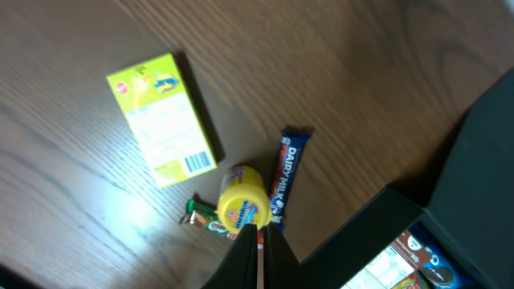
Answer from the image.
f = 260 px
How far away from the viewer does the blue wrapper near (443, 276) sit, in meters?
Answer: about 0.373 m
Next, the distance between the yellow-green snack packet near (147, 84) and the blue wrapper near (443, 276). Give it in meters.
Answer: about 0.480 m
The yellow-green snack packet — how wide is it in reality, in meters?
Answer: about 0.078 m
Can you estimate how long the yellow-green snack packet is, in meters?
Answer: about 0.146 m
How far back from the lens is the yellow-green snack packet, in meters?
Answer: about 0.303 m
